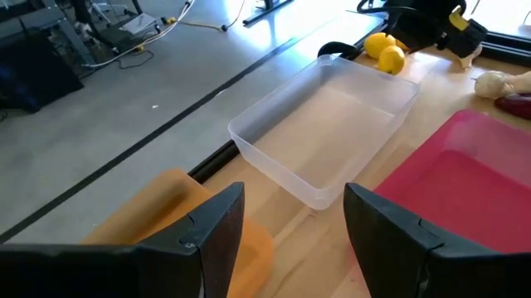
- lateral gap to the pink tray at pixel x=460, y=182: right 10.0 inches
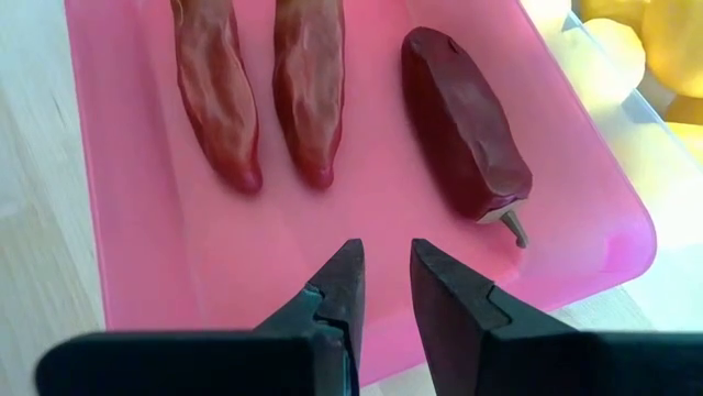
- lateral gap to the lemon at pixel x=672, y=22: right 5.9 inches
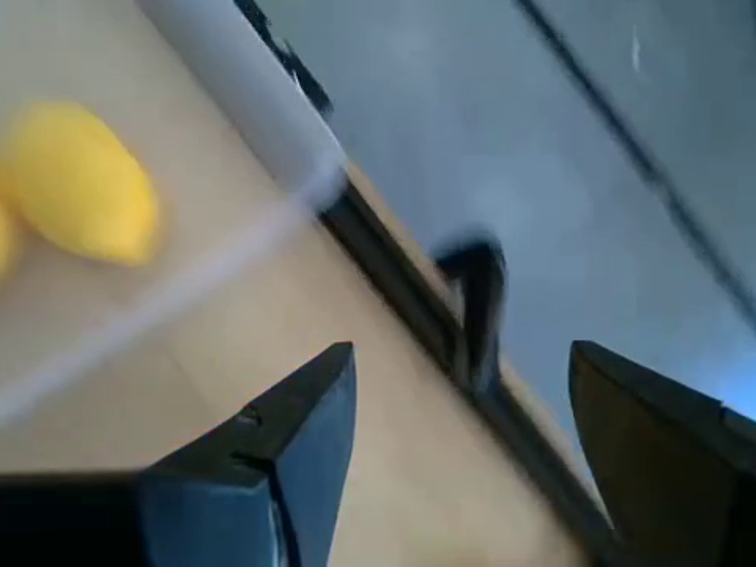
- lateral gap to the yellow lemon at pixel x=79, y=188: left 5.2 inches
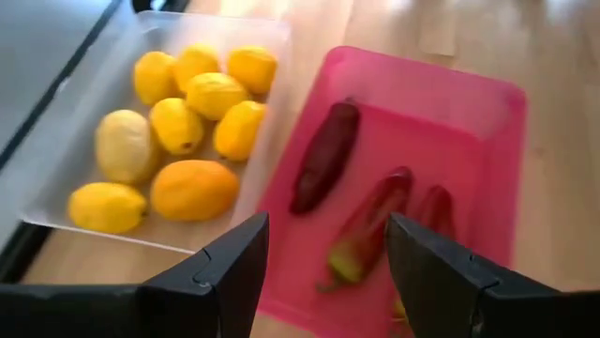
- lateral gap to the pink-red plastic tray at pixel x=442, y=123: right 5.5 inches
